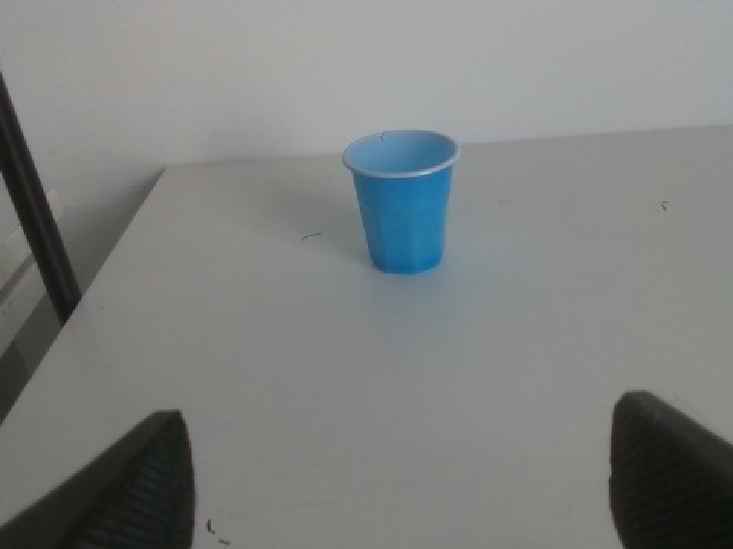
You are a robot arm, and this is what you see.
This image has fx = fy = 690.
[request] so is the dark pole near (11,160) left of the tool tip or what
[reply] yes
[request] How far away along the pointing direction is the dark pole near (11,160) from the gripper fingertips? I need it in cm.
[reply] 30.6
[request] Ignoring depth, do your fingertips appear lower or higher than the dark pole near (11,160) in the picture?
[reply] lower
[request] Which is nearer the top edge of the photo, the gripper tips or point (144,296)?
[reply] point (144,296)
